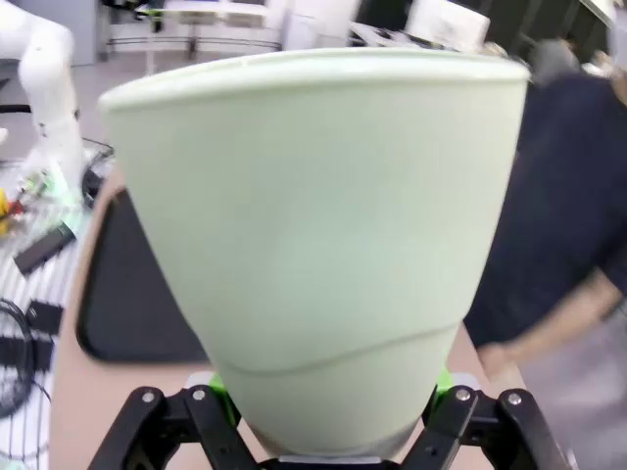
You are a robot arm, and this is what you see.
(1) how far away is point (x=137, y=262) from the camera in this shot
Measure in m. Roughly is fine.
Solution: 0.5 m.
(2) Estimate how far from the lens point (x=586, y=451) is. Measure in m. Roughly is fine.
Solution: 1.2 m.
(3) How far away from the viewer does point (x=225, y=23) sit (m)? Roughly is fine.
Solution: 3.2 m.
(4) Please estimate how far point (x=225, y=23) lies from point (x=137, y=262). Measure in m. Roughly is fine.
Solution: 3.7 m.
